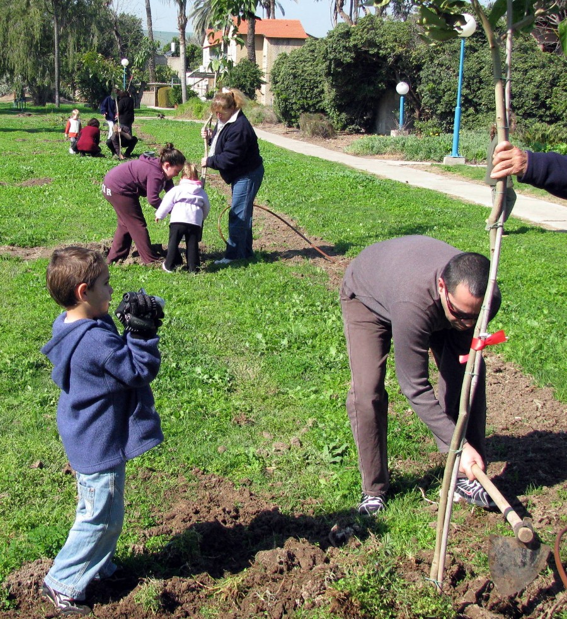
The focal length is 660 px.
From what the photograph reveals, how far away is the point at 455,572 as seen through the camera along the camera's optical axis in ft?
10.2

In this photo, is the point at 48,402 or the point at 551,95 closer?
the point at 48,402

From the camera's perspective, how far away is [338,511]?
3.71 metres

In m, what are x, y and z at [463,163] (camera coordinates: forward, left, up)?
(17.94, -4.91, 3.99)

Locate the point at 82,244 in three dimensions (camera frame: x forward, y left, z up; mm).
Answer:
(9000, 2750, 898)

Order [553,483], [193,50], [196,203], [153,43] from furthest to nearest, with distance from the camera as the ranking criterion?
[193,50] → [153,43] → [196,203] → [553,483]

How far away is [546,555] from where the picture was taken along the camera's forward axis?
2.67 meters

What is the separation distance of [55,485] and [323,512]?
1555 mm

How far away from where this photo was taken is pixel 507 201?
7.94 ft

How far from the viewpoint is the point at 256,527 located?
3543mm

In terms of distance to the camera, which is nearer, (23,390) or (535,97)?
(23,390)

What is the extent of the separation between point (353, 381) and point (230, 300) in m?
3.53

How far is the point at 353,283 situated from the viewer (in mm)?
3486

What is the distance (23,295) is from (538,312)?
17.4ft

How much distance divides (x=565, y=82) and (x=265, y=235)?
13247 mm

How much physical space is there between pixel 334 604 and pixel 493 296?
4.72 ft

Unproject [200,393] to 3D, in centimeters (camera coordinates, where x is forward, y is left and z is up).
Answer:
(490, 62, -63)

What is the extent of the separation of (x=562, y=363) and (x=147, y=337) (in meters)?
4.04

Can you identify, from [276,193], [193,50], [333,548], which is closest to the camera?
[333,548]

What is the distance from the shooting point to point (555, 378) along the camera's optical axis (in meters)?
5.17

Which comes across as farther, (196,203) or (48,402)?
(196,203)

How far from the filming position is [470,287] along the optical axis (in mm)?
2680

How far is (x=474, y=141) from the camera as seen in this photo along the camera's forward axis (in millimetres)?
18875
